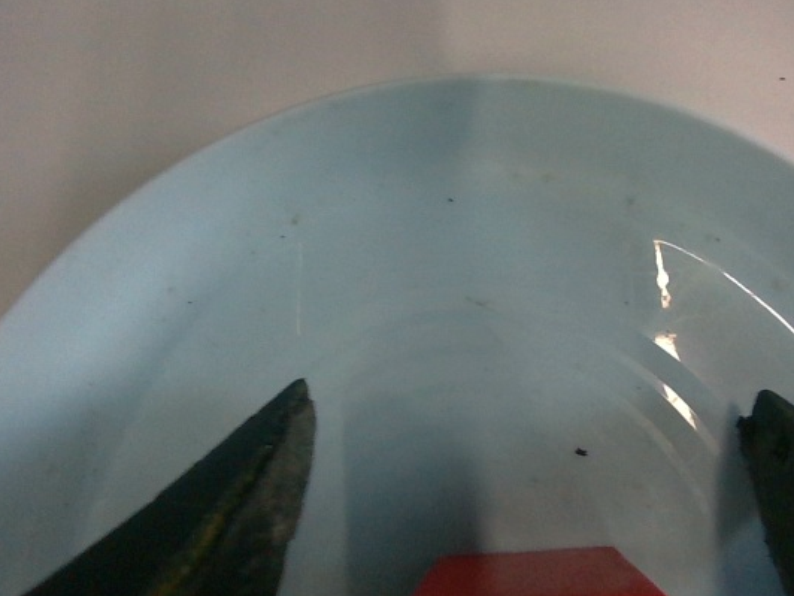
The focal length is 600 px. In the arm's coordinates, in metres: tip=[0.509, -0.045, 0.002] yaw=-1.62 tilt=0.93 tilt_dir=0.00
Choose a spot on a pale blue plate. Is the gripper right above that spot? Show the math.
Pale blue plate: pixel (464, 226)
Spot straight below the gripper: (526, 405)
Gap right in the picture ≈ -0.012 m
Gap up in the picture ≈ 0.034 m
Picture right, in the arm's axes = (cos(yaw), sin(yaw)) = (cos(-1.62), sin(-1.62)) = (-0.049, -0.999)
Picture up, in the arm's axes = (-sin(yaw), cos(yaw)) = (0.999, -0.049)
Move = gap right · picture right + gap up · picture up = -0.012 · (-0.049, -0.999) + 0.034 · (0.999, -0.049) = (0.035, 0.010) m
Goal = tip + move = (0.509, -0.045) + (0.035, 0.010) = (0.544, -0.035) m
Length of the move = √(0.035² + 0.010²) = 0.036 m
Lined up (within 0.02 m)? 0.036 ≥ 0.02, so no
